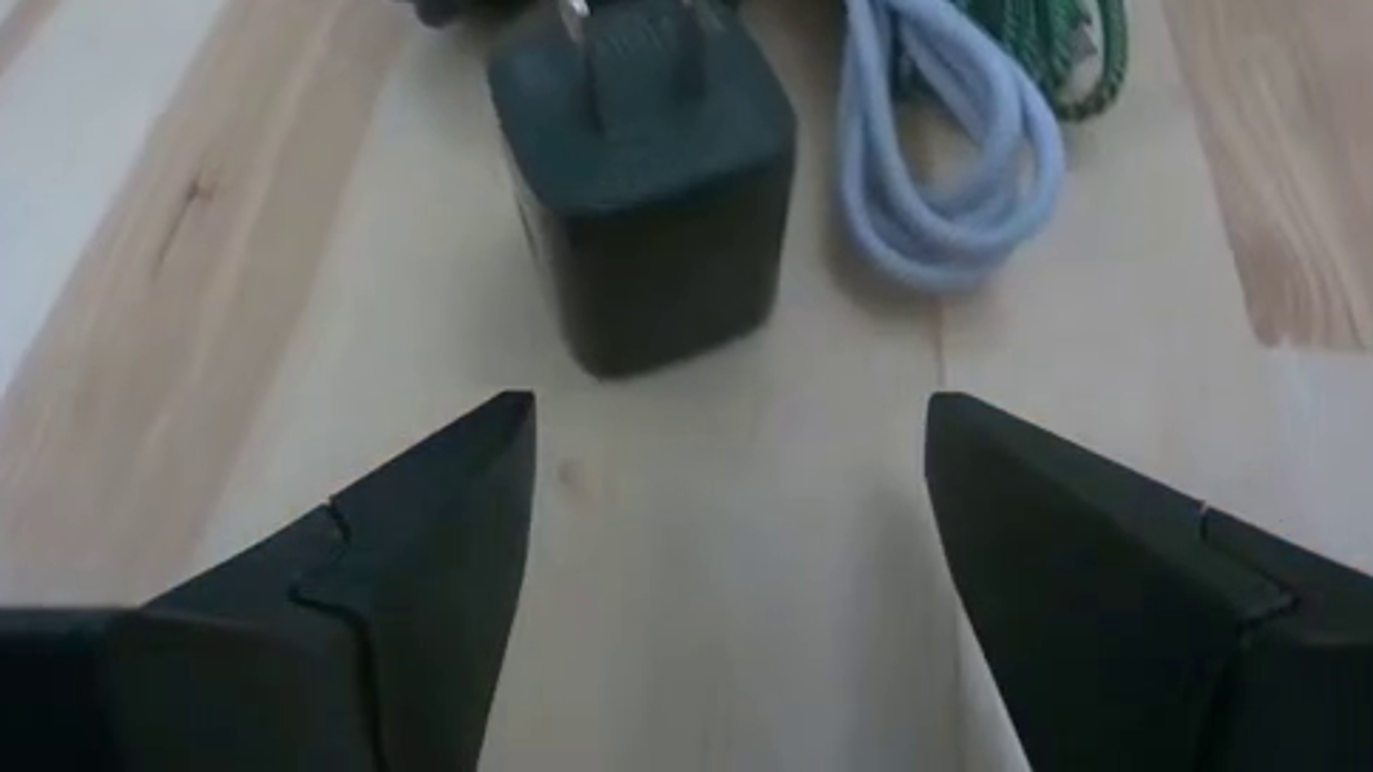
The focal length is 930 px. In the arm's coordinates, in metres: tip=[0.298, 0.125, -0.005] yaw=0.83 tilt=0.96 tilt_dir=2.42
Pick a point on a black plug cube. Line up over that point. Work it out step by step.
Black plug cube: pixel (642, 194)
Spot straight below the gripper: (731, 468)
Error right in the picture: about -0.010 m
Error up in the picture: about 0.015 m
Picture right, in the arm's axes = (cos(yaw), sin(yaw)) = (cos(0.83), sin(0.83)) = (0.675, 0.738)
Picture up, in the arm's axes = (-sin(yaw), cos(yaw)) = (-0.738, 0.675)
Move = error right * picture right + error up * picture up = -0.010 * (0.675, 0.738) + 0.015 * (-0.738, 0.675) = (-0.018, 0.003) m
Target = tip + move = (0.298, 0.125) + (-0.018, 0.003) = (0.280, 0.128) m
Distance to move = sqrt((-0.018)^2 + 0.003^2) = 0.018 m
Lined up already (within 0.02 m)? 0.018 < 0.02, so yes
